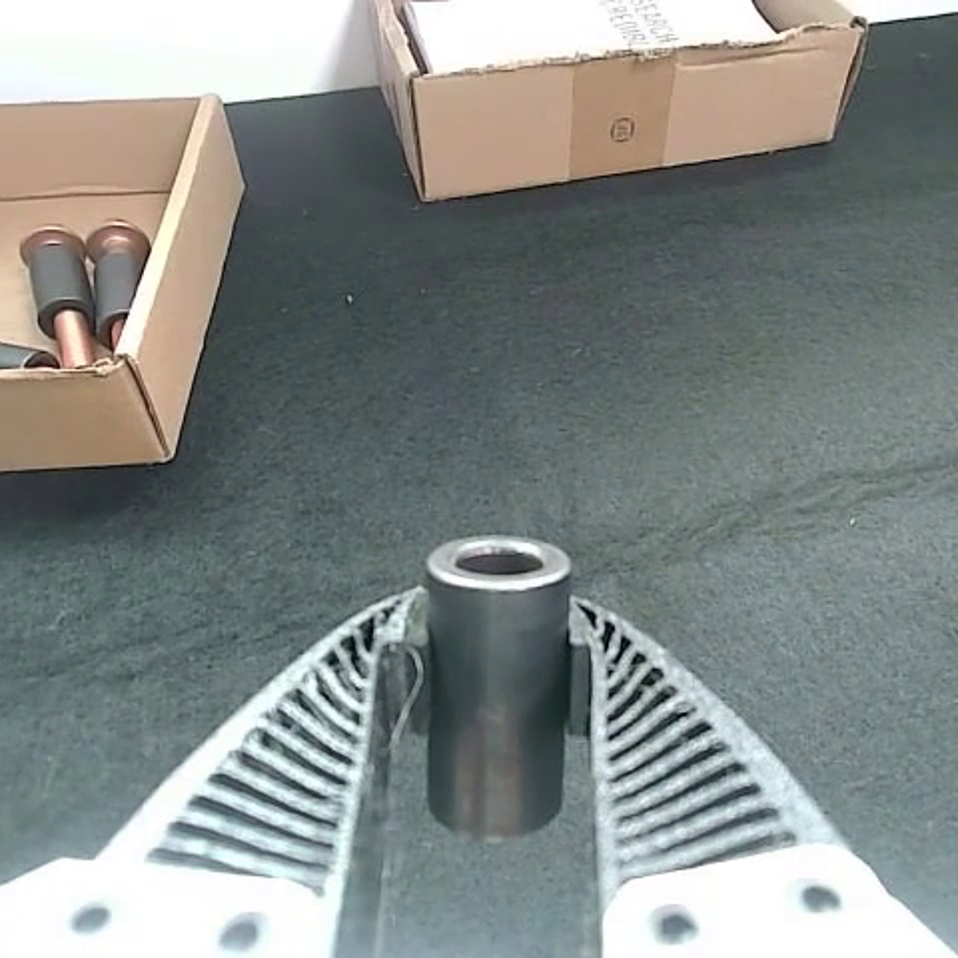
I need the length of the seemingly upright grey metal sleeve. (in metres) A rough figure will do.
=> about 0.04 metres
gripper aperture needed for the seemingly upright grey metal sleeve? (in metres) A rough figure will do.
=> about 0.02 metres
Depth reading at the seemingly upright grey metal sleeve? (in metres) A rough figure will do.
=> about 0.12 metres
